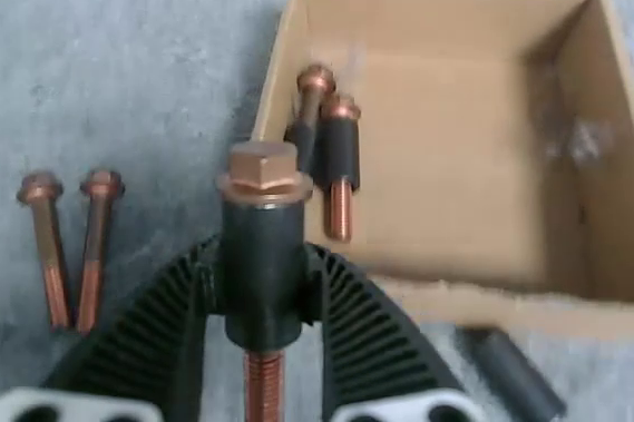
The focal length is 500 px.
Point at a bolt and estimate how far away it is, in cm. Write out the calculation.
Location: (40, 188)
Edge pixels: (38, 171), (46, 300)
Apparent span = sqrt((46 - 38)**2 + (300 - 171)**2) = 129 px
Physical span ~ 6.4 cm
Depth = focal length * physical span / apparent span = 500 * 6.4 / 129 = 24.8 cm
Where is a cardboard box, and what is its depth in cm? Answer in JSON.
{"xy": [481, 218], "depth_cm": 24.0}
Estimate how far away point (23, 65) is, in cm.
30.9
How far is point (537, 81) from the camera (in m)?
0.281
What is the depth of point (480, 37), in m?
0.278
